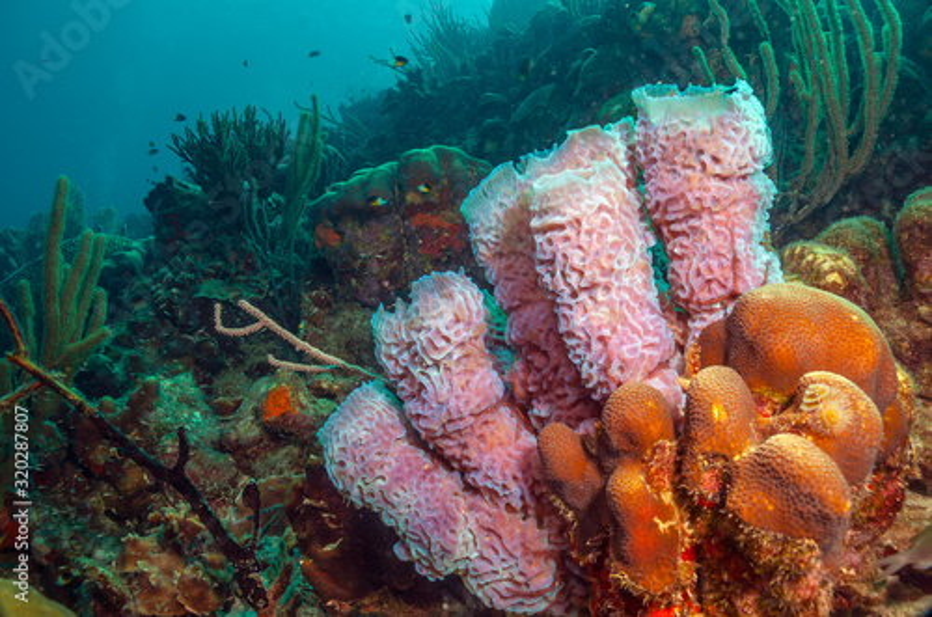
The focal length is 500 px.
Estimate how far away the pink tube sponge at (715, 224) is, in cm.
39.5
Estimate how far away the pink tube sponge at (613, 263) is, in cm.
38.5
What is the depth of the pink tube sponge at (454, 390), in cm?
43.8
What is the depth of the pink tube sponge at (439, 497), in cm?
44.7
